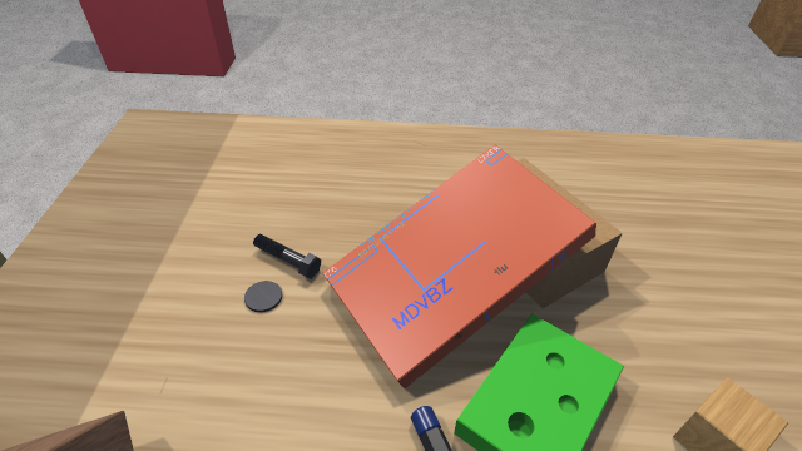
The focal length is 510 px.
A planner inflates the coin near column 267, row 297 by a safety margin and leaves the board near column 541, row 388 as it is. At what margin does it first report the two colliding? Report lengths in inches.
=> 4.4
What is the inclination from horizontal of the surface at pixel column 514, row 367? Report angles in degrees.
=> 0
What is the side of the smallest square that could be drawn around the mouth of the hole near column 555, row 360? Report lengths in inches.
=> 0.3
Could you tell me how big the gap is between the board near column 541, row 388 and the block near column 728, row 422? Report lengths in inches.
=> 1.2
